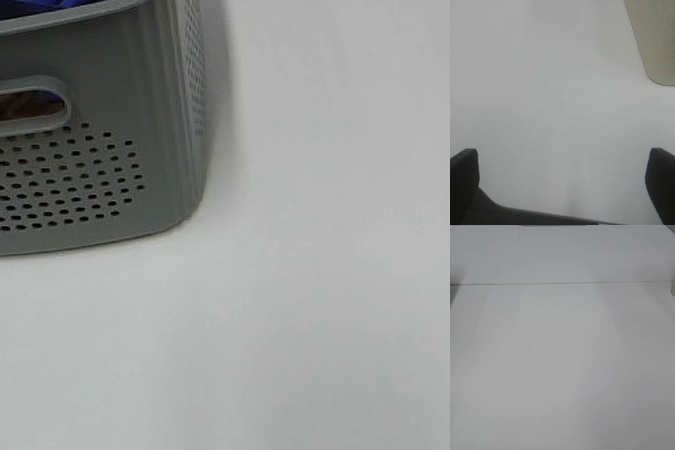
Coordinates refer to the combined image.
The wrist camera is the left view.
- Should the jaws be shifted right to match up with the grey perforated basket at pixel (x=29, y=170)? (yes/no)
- no
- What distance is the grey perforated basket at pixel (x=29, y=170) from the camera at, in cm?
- 38.2 centimetres
